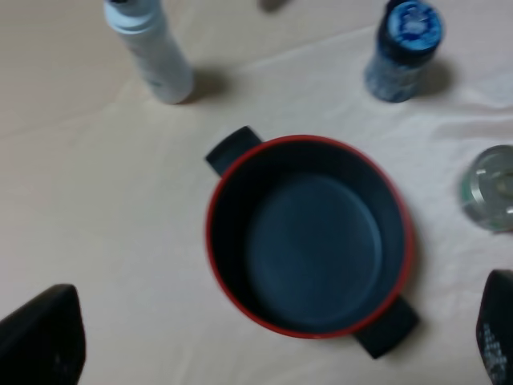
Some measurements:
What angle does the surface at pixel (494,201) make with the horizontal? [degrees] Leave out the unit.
6

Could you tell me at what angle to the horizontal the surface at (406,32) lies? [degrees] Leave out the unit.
6

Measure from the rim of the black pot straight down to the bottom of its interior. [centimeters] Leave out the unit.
6.7

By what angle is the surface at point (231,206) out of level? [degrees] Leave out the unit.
78

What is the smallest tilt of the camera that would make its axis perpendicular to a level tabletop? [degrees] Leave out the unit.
16

